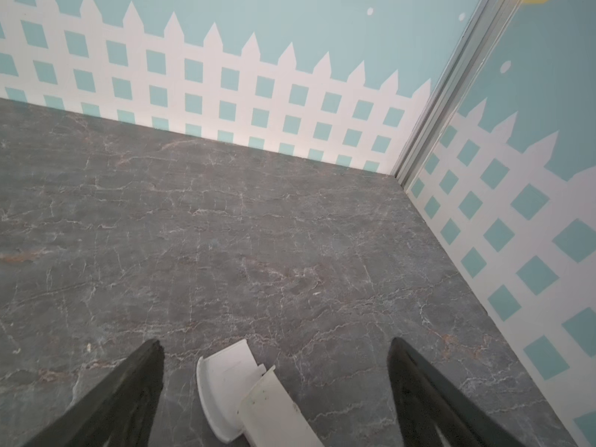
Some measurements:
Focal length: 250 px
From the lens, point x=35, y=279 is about 0.18 m away.
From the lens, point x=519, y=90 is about 0.34 m away.
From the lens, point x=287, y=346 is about 0.21 m away.
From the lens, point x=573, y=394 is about 0.27 m away.
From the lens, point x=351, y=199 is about 0.40 m away.
